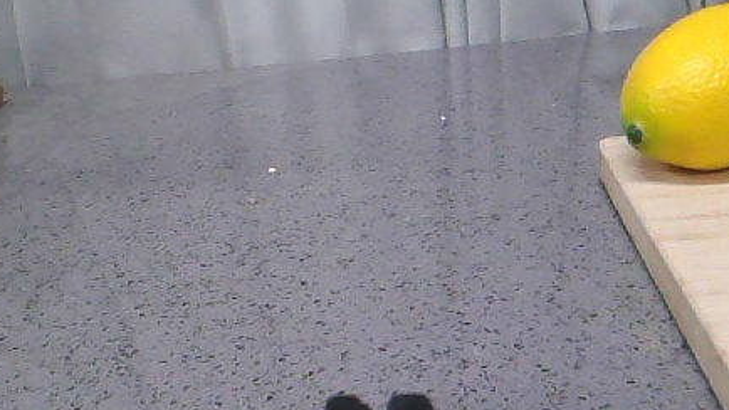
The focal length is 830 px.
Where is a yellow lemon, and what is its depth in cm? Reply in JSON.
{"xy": [719, 88], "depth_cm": 32.8}
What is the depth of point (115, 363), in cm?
30.4
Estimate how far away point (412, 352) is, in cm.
29.1
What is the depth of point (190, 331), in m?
0.320
